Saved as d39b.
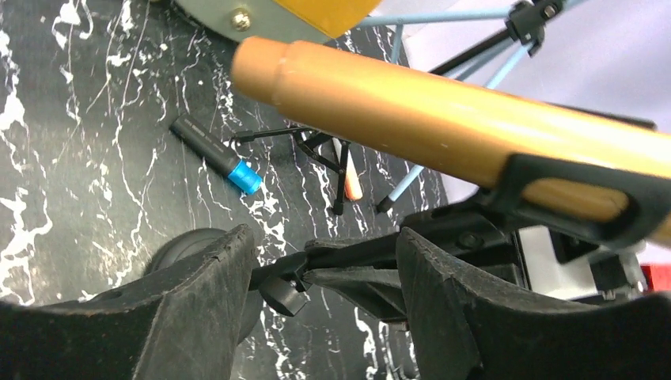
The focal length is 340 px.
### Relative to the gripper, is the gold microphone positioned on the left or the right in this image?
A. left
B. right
B.

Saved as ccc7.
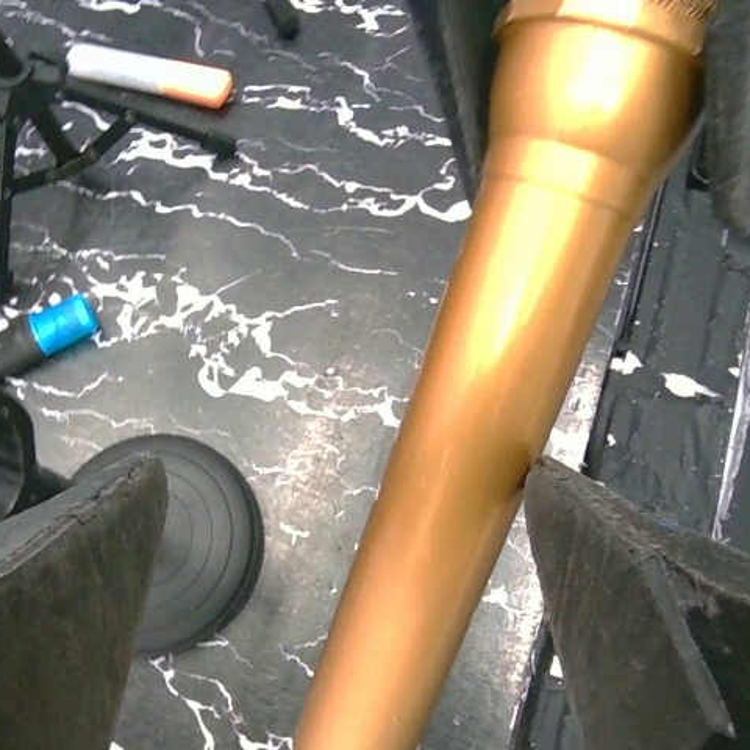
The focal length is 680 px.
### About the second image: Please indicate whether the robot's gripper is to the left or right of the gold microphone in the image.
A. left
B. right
A.

